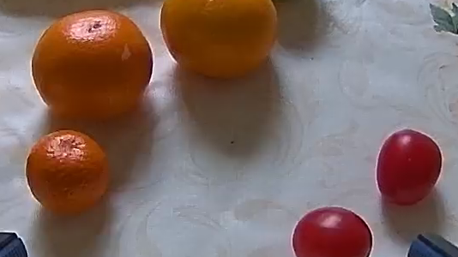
(1) Is the width of the mandarin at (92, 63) shorter than 3 cm?
Options: No | Yes
Solution: No
(2) Centring the mandarin horizontally in the frame: does it need to travel right or left?
Options: right | left
Solution: right
